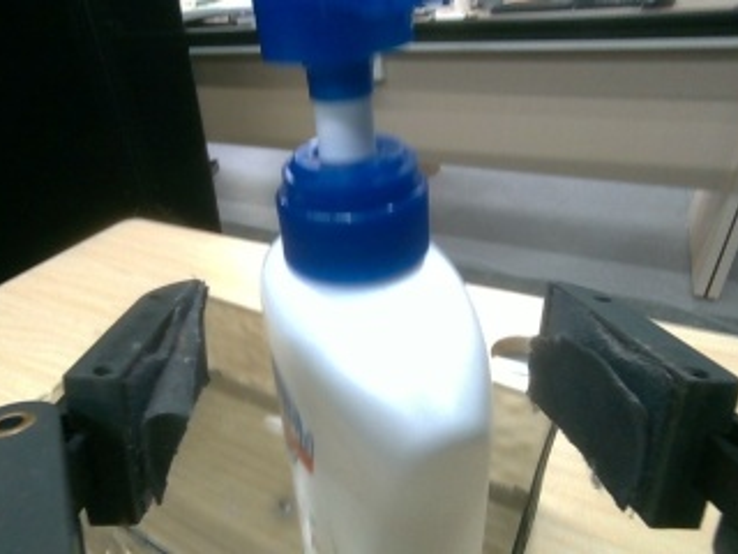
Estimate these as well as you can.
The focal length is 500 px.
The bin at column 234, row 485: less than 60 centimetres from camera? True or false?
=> true
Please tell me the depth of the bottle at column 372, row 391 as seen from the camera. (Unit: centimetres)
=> roughly 10.4 centimetres
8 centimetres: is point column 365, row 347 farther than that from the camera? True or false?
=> true
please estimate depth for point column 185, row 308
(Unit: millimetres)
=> roughly 85 millimetres
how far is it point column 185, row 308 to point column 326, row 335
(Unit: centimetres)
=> roughly 3.5 centimetres
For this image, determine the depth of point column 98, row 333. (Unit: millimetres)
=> roughly 453 millimetres
